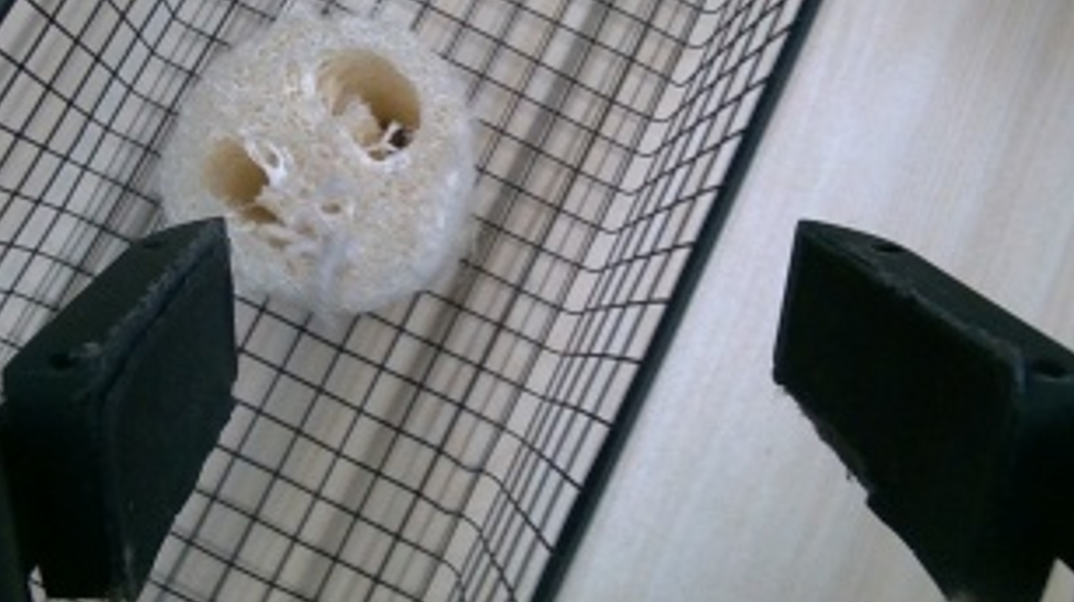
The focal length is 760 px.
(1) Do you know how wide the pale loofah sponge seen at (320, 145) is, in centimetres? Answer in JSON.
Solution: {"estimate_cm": 6.0}
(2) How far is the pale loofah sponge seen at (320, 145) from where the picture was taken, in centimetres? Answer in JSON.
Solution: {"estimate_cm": 14.5}
